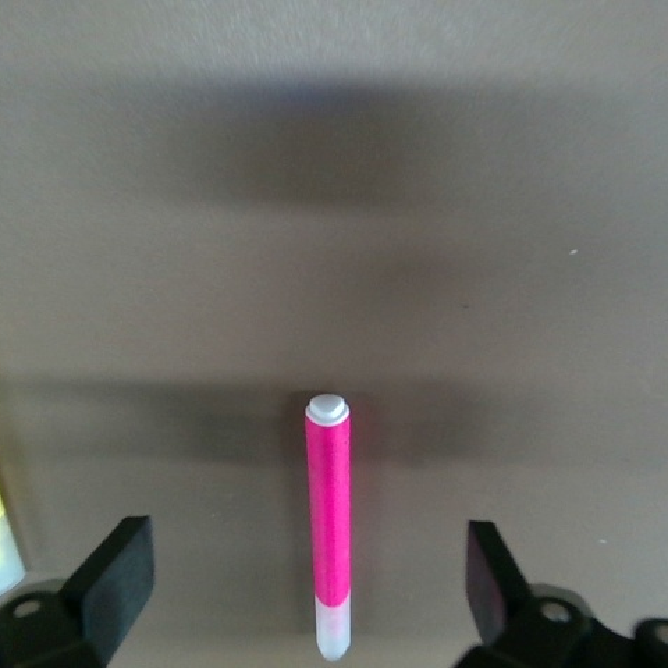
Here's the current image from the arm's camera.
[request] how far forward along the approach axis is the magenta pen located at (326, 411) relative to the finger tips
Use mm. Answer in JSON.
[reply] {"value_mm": 29}
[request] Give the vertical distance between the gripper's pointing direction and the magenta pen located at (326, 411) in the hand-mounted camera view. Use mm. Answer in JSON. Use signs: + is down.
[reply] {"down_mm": -30}
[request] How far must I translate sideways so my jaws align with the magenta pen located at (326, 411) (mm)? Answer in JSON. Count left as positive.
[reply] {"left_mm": -3}
